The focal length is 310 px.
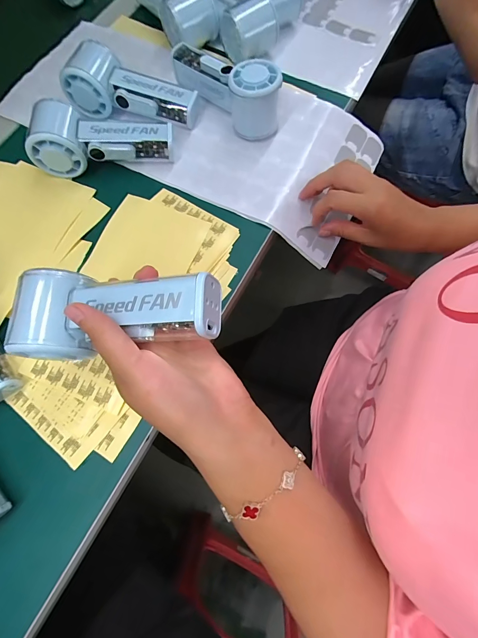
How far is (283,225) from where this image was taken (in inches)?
13.83

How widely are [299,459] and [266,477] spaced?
0.115ft

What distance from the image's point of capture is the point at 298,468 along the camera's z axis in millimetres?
200

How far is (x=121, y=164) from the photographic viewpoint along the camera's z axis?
37.0 centimetres

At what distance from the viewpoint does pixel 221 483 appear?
178 mm

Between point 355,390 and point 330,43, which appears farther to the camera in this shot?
point 330,43

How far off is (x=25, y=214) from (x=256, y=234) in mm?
268

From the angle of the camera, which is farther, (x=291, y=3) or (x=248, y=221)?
(x=291, y=3)

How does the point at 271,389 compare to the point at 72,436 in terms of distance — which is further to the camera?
the point at 271,389

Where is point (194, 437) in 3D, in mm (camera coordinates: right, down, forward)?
(-24, 65, 173)

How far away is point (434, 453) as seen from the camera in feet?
0.575

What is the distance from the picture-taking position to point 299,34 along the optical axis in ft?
1.521

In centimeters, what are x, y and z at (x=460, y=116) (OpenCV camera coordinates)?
(40.8, -37.2, 57.5)

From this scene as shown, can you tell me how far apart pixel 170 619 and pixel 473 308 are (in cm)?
50.4

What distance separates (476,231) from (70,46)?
1.877ft

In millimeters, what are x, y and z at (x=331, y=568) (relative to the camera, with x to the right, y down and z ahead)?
(57, 155, 194)

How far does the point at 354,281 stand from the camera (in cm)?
105.1

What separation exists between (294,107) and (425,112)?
388 mm

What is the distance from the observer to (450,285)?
0.676 ft

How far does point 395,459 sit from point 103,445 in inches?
9.31

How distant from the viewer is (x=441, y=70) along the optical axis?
26.74 inches

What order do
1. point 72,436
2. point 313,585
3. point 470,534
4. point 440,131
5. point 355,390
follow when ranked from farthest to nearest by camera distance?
point 440,131 → point 355,390 → point 72,436 → point 313,585 → point 470,534

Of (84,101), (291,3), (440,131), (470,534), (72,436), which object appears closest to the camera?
(470,534)
